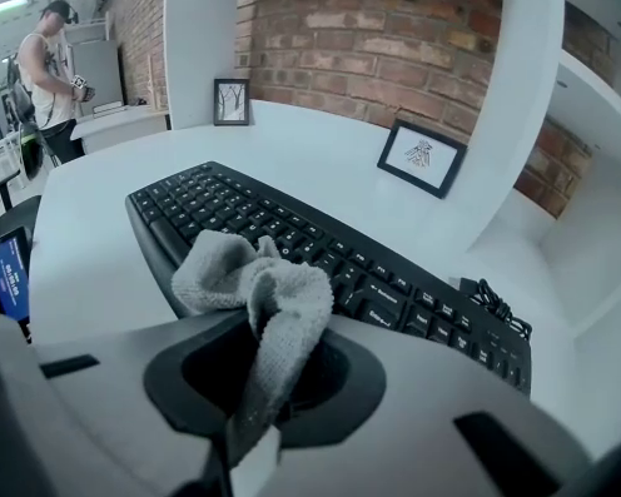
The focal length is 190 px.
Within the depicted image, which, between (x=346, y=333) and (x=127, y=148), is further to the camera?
(x=127, y=148)

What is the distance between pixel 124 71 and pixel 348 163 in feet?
8.383

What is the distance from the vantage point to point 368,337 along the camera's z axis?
0.080m

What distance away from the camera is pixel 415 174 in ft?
1.183

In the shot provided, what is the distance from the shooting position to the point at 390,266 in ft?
0.541

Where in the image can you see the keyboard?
[377,277]

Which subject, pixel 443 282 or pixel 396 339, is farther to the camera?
pixel 443 282

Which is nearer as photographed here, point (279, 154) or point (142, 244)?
point (142, 244)

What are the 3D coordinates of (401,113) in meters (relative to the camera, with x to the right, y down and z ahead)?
(0.240, -0.318, 0.383)

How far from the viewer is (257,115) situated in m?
0.490

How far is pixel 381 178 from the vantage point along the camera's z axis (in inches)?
13.81

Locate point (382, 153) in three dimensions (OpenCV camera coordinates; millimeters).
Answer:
(166, -202, 380)

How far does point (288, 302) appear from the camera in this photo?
8.6cm

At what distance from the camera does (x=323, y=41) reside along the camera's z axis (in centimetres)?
33.3

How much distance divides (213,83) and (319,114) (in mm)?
371

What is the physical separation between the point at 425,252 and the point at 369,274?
107 millimetres

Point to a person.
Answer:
[41, 70]

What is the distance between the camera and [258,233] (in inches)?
6.35

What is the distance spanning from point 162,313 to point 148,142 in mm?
464
